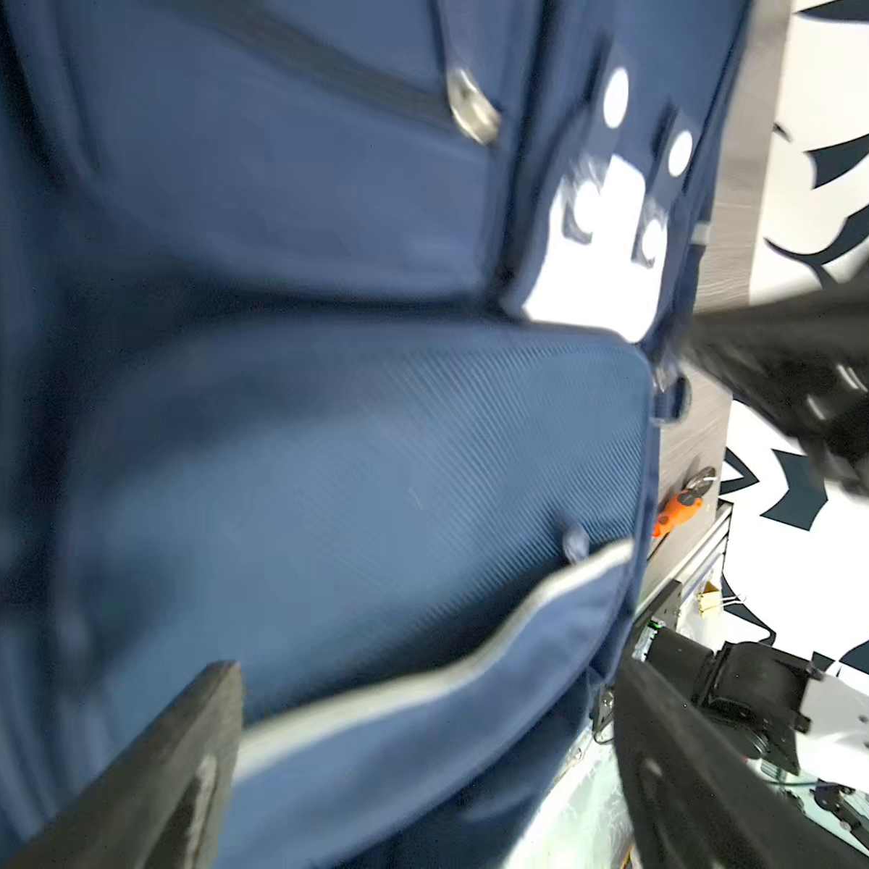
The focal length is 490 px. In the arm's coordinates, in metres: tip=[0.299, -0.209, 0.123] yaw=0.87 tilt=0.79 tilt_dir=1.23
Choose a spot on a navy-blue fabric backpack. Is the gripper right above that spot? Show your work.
Navy-blue fabric backpack: at (179, 303)
Where the gripper would land: (290, 599)
Gap right in the image ≈ -0.023 m
Gap up in the image ≈ 0.071 m
Image right, in the arm's axes = (cos(yaw), sin(yaw)) = (cos(0.87), sin(0.87)) = (0.645, 0.764)
Image up, in the arm's axes = (-sin(yaw), cos(yaw)) = (-0.764, 0.645)
Move = gap right × image right + gap up × image up = -0.023 × (0.645, 0.764) + 0.071 × (-0.764, 0.645) = (-0.069, 0.028) m
New position = tip + move = (0.299, -0.209) + (-0.069, 0.028) = (0.230, -0.181) m
Distance to move = √((-0.069)² + 0.028²) = 0.074 m
Lined up (within 0.02 m)? 0.074 ≥ 0.02, so no
